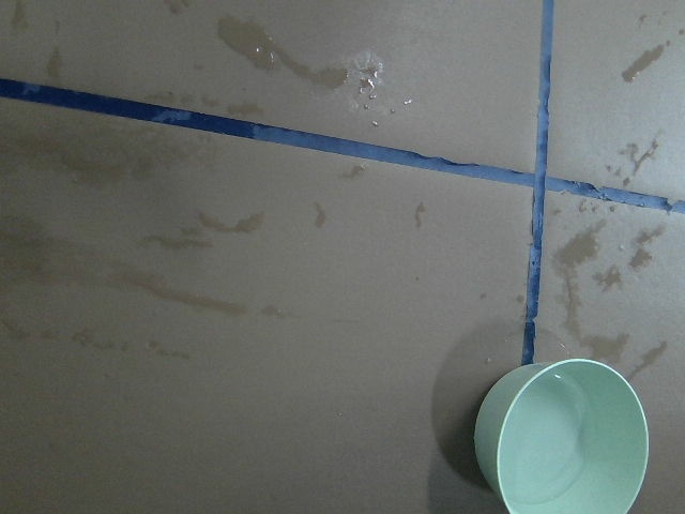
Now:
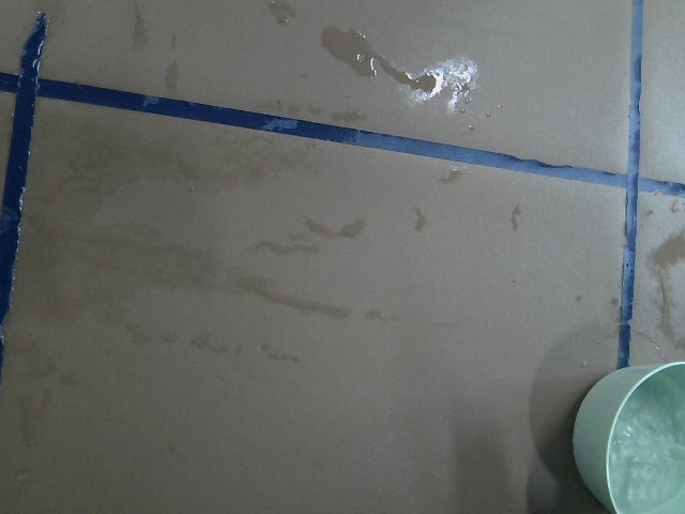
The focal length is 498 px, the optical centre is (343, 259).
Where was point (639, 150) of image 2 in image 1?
[547, 150]
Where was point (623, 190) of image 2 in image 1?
[530, 189]
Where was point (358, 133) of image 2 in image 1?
[255, 126]
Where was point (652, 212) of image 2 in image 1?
[559, 211]
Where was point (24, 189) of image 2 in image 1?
out of view
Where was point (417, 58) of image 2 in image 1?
[320, 52]
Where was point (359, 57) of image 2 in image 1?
[257, 49]
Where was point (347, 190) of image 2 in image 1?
[243, 184]
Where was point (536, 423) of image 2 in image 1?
[438, 419]
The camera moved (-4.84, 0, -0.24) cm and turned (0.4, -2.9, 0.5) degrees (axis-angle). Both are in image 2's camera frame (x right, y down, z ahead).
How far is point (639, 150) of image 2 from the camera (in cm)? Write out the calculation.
Match in image 1: (547, 150)
Lens distortion: small
Corrected for the turn = (547, 150) rotated by (-0.4, 2.9, -0.5) degrees = (576, 149)
Disparity in x = 576 - 639 = -63 px
Pixels from centre = 576 - 343 = 233 px
Depth = (focal length * move right - pixels from centre * move ahead) / disparity = (498 * (-4.84) - 233 * (-0.24)) / (-63) = (-2410.32 - (-55.92)) / (-63) = -2354.4 / (-63) = 37.4 cm
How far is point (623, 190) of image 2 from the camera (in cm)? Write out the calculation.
Match in image 1: (530, 189)
Lens distortion: small
Corrected for the turn = (530, 189) rotated by (-0.4, 2.9, -0.5) degrees = (559, 189)
Disparity in x = 559 - 623 = -64 px
Pixels from centre = 559 - 343 = 216 px
Depth = (focal length * move right - pixels from centre * move ahead) / disparity = (498 * (-4.84) - 216 * (-0.24)) / (-64) = (-2410.32 - (-51.84)) / (-64) = -2358.48 / (-64) = 36.9 cm
